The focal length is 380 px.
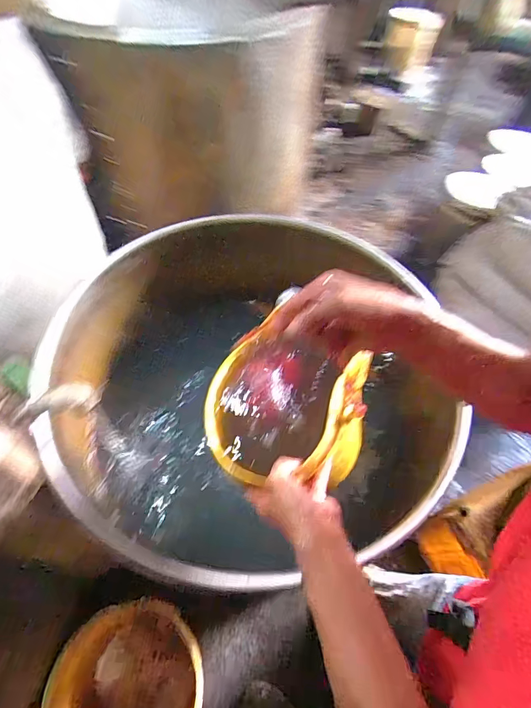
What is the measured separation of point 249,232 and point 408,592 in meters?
0.83

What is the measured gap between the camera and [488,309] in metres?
1.47

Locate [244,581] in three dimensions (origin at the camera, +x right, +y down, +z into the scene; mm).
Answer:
(-28, 305, 508)

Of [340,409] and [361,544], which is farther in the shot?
[361,544]

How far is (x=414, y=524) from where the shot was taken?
0.56 meters

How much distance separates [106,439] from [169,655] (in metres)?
0.80

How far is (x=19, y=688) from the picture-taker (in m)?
0.76

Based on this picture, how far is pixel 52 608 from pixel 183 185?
5.098ft

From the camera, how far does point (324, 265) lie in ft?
3.29

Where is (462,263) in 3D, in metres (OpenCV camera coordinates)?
(0.792, -0.361, 1.519)

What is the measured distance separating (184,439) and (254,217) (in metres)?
0.55

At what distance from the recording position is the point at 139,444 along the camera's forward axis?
0.83 meters

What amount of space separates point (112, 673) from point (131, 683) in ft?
0.21

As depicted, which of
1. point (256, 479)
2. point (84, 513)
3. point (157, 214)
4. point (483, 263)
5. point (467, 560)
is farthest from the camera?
point (157, 214)

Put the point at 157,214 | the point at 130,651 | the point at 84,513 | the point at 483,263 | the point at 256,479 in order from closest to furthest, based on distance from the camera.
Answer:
the point at 256,479
the point at 84,513
the point at 130,651
the point at 483,263
the point at 157,214

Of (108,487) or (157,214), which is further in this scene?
(157,214)

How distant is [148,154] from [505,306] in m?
1.52

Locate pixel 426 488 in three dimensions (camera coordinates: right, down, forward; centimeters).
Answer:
(34.0, 28.3, 79.9)

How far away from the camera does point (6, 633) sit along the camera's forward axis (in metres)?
0.79

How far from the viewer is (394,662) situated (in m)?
0.32

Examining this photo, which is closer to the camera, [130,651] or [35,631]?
[35,631]

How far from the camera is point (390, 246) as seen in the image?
214.0cm

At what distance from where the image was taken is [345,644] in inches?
12.60
